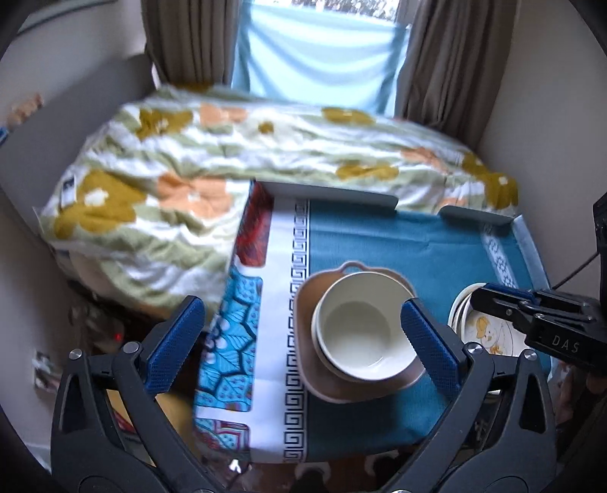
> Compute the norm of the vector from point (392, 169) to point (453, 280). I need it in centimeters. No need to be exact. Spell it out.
Fifty-three centimetres.
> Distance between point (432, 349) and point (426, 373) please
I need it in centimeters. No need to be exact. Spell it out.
Twenty-five centimetres.
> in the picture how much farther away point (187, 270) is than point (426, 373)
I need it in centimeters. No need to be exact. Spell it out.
Twenty-five centimetres.
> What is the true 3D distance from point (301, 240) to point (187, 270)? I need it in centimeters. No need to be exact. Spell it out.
Thirty centimetres.
